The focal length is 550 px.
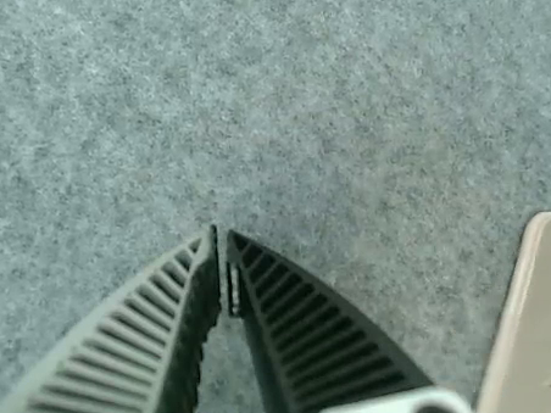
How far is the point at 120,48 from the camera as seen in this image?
0.657 feet

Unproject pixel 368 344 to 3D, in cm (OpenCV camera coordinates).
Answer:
(1.5, 2.3, 9.2)

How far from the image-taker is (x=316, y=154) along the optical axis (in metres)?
0.221

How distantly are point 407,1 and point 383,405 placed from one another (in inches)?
9.03

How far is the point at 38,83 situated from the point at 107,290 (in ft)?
0.243

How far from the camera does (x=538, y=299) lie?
230mm

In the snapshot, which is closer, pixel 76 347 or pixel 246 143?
pixel 76 347

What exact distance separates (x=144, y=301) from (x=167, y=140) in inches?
4.12

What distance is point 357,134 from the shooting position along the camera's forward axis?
0.759 feet

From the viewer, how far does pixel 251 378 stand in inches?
7.47

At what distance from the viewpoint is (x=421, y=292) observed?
224 millimetres

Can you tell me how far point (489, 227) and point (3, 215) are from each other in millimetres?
195

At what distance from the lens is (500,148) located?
26.2 cm

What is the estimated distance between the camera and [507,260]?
246 millimetres

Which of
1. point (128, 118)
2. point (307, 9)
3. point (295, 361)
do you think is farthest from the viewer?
point (307, 9)

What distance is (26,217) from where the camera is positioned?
175mm

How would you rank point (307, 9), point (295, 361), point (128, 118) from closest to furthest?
point (295, 361)
point (128, 118)
point (307, 9)

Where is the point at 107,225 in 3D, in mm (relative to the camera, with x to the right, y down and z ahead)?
(-56, 6, 184)

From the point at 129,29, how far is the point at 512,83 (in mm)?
190

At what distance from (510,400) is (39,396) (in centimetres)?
18.5

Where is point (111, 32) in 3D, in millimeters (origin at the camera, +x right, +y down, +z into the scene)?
(-60, -64, 201)

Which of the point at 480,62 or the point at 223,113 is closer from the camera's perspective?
the point at 223,113

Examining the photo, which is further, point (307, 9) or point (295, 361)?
point (307, 9)
